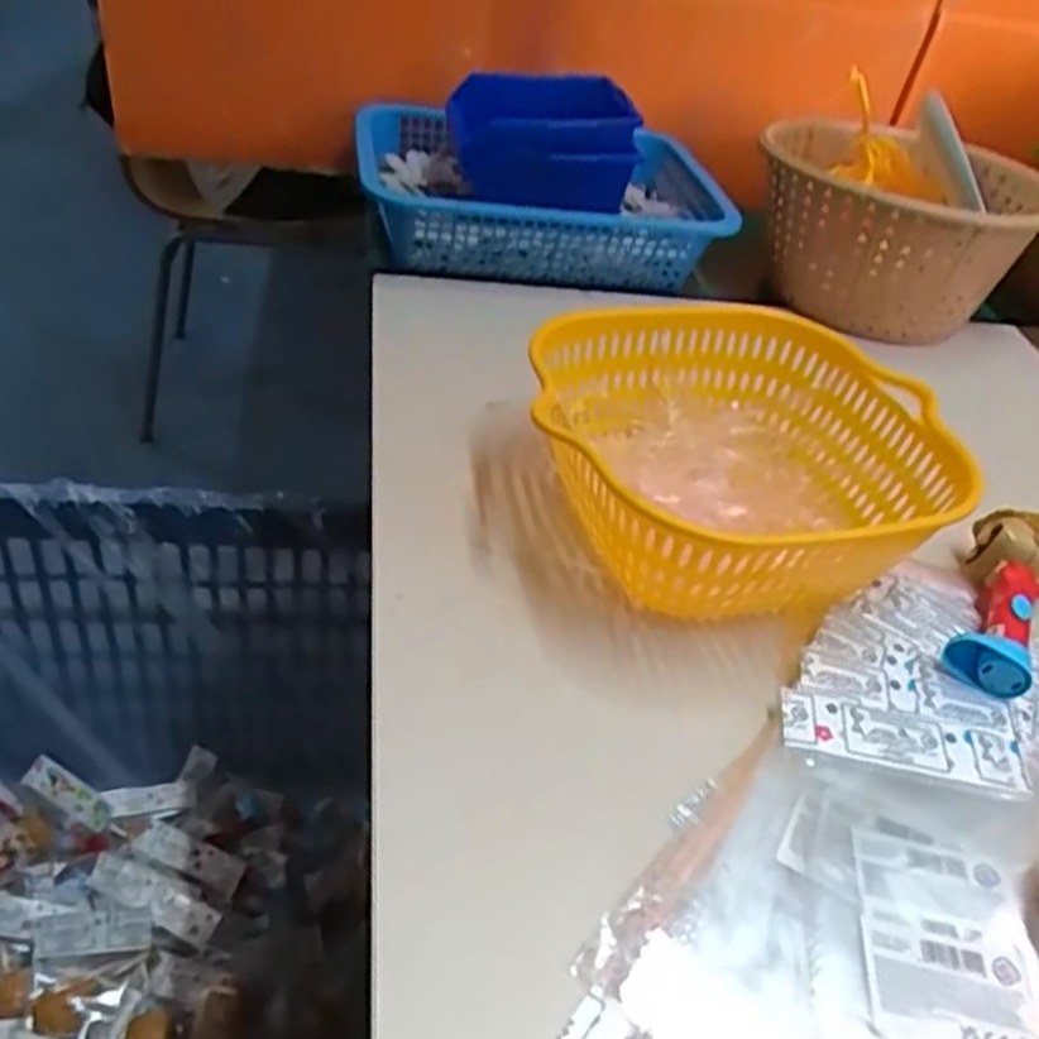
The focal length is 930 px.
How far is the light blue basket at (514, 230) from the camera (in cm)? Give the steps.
Edge pixels: (360, 183), (743, 220)
Real size ≈ 31.0 cm
Size in the image = √((743 - 360)² + (220 - 183)²) = 385 px
Distance from the camera = focal length × real size / size in the image = 930 × 31.0 / 385 = 74.9 cm
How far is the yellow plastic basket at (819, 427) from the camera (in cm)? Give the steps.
Edge pixels: (554, 467), (979, 467)
Real size ≈ 22.0 cm
Size in the image = 979 - 554 = 425 px
Distance from the camera = focal length × real size / size in the image = 930 × 22.0 / 425 = 48.1 cm
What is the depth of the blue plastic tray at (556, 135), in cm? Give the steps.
Edge pixels: (446, 120), (642, 120)
Real size ≈ 15.0 cm
Size in the image = 642 - 446 = 196 px
Distance from the camera = focal length × real size / size in the image = 930 × 15.0 / 196 = 71.2 cm
